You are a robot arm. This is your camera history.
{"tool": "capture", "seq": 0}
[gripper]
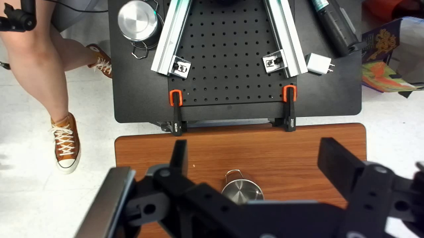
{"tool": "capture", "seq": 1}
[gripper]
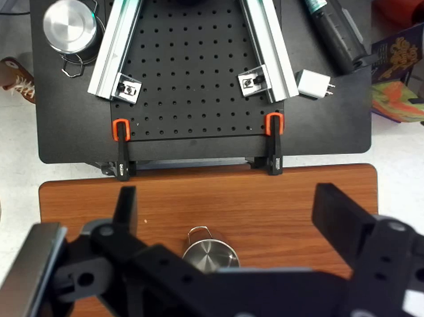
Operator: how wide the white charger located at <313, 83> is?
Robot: 5.5 centimetres or so.
